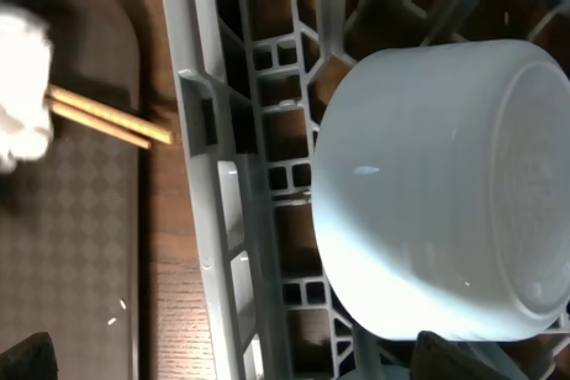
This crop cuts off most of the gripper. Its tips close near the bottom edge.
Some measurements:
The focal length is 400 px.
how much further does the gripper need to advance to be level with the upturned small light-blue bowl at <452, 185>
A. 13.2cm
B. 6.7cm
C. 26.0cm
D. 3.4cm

D.

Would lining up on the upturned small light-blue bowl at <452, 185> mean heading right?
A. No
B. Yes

B.

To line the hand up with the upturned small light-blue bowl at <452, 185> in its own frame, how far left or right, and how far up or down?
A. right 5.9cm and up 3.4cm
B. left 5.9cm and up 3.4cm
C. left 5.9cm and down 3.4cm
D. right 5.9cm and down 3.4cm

A.

